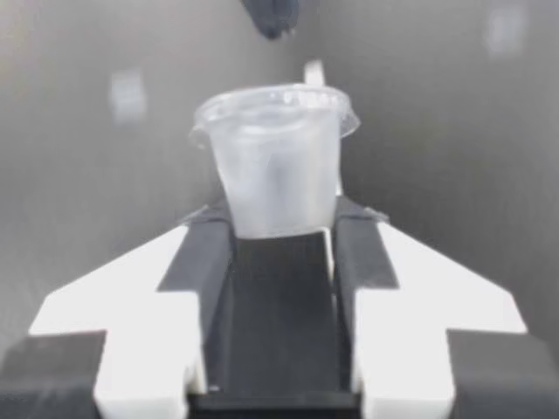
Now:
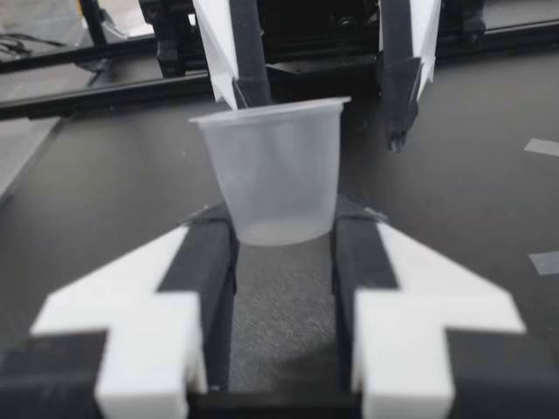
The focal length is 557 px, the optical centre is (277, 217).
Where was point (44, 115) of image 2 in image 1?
out of view
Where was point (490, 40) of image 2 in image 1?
out of view
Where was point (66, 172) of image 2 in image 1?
out of view
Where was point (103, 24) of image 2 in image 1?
out of view
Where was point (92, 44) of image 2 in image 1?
out of view
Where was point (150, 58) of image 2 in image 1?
out of view
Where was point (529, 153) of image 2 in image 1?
out of view
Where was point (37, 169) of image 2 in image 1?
out of view
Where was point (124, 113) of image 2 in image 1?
out of view
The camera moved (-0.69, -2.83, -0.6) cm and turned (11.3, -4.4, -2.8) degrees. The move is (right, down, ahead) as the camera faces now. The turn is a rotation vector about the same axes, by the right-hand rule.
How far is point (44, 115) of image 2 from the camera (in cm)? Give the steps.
Same point in image 1: out of view, so can't triangulate
Estimated depth ≈ 68.9 cm
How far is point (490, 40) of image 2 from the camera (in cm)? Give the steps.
Same point in image 1: out of view, so can't triangulate
Estimated depth ≈ 58.3 cm
